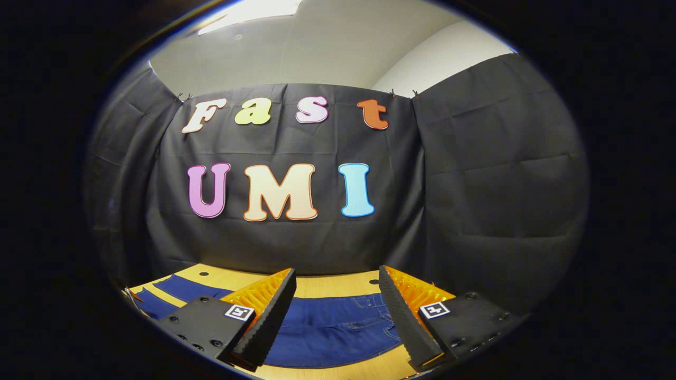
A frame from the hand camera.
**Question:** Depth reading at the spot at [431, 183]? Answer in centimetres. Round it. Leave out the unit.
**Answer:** 90

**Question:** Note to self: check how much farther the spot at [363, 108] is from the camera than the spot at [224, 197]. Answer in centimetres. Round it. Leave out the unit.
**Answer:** 18

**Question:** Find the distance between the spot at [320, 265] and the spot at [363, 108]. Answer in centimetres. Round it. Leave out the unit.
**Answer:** 101

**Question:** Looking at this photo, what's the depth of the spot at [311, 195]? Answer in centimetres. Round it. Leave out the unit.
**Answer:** 79

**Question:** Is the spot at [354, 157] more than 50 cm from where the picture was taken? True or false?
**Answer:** true

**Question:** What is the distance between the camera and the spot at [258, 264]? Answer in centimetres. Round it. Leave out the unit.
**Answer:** 72

